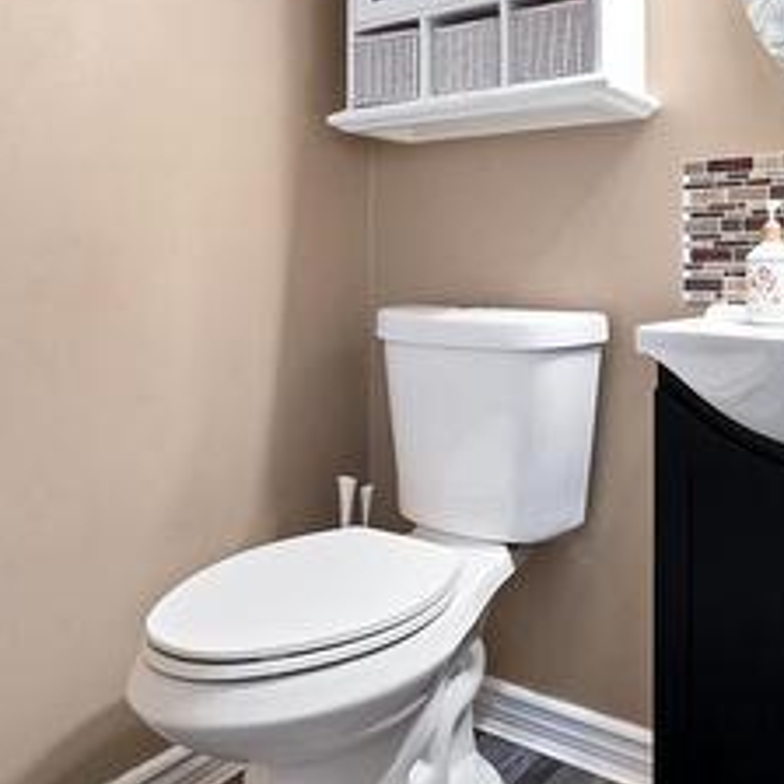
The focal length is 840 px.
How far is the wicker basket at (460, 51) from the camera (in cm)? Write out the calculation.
Endpoints: (464, 20), (464, 93)
Real size ≈ 13.1 cm
Size in pixels = 93 − 20 = 73 px
Distance from the camera = focal length × real size / size in pixels = 840 × 13.1 / 73 = 150.7 cm
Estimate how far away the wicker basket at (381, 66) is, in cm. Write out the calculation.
Endpoints: (385, 29), (385, 105)
Real size ≈ 14.4 cm
Size in pixels = 105 − 29 = 76 px
Distance from the camera = focal length × real size / size in pixels = 840 × 14.4 / 76 = 159.2 cm
